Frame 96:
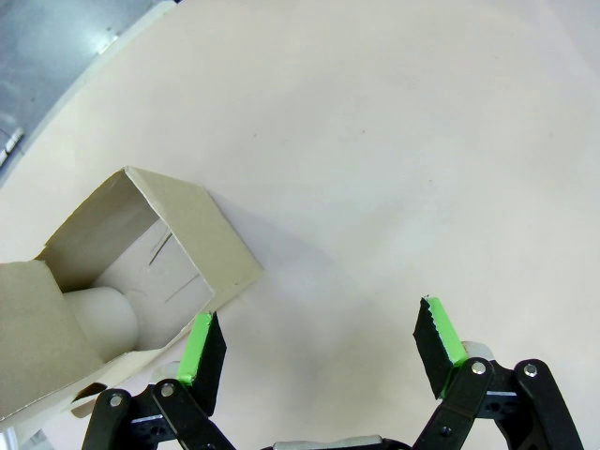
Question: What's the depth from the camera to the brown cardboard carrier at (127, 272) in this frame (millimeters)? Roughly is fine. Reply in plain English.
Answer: The camera is 258 mm from the brown cardboard carrier at (127, 272).

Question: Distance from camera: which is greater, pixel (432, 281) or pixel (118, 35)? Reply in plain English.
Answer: Pixel (118, 35) is deeper.

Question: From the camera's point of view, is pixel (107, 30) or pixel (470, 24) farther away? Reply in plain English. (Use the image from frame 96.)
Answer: The more distant is pixel (107, 30).

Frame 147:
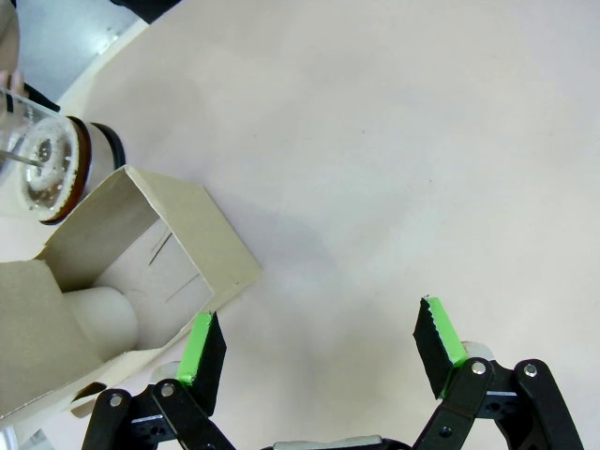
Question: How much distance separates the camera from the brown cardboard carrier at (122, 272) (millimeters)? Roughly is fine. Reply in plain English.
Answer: Around 259 mm.

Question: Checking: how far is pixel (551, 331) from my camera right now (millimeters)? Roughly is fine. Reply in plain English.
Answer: Approximately 207 mm.

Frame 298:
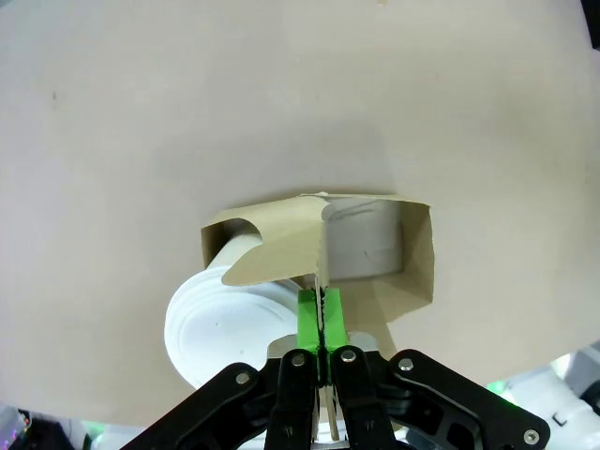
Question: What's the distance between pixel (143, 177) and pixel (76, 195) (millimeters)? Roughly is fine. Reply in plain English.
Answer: Around 87 mm.

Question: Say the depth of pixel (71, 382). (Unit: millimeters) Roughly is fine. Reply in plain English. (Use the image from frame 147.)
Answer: Its depth is about 134 mm.

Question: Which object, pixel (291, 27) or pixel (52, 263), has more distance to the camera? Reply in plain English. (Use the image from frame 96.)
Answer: Pixel (291, 27), I'd say.

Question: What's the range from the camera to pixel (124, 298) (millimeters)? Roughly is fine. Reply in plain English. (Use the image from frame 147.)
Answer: Roughly 257 mm from the viewpoint.

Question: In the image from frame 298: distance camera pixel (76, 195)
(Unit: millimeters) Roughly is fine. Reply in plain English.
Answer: It's about 314 mm away.

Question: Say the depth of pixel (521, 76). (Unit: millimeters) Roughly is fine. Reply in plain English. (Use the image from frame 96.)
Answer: It's 218 mm away.

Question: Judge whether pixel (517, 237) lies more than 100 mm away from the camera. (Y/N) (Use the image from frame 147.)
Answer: Y

